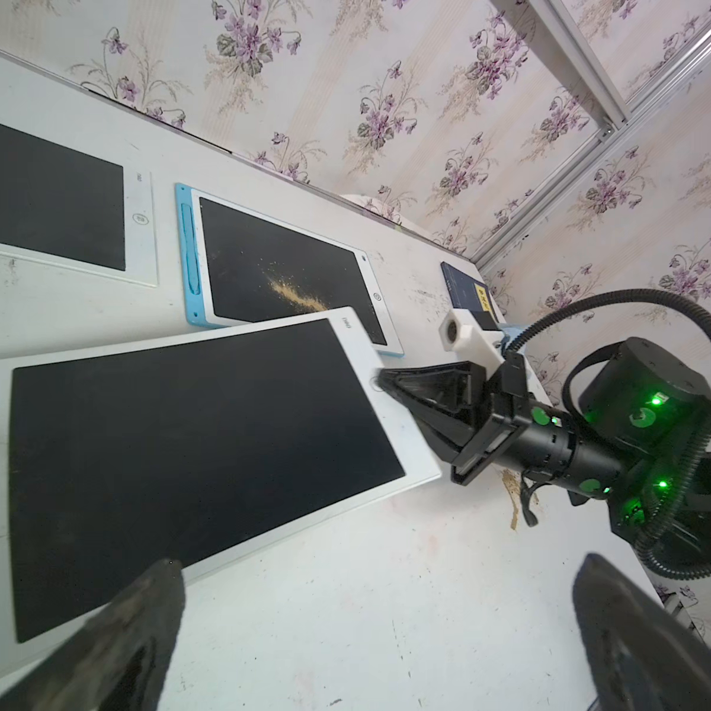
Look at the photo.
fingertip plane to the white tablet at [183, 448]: 14 centimetres.
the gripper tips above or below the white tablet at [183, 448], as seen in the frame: Below.
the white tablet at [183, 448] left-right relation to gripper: Left.
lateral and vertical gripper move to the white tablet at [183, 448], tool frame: Left 12 centimetres, down 8 centimetres.
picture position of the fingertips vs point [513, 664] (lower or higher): Higher.
